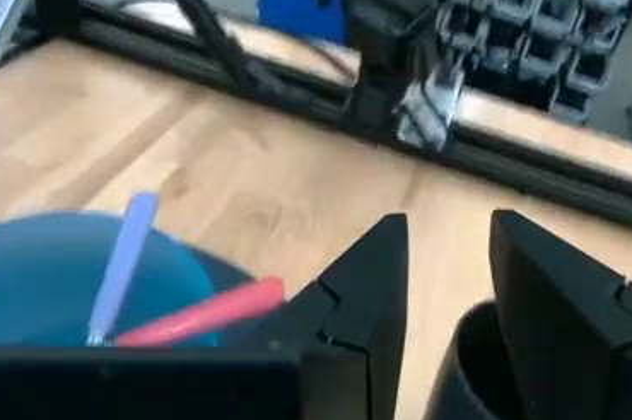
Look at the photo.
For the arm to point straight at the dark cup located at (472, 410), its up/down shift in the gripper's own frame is 5.3 in down.
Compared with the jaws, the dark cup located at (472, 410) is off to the right.
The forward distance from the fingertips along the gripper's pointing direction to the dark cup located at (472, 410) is 3.3 in.
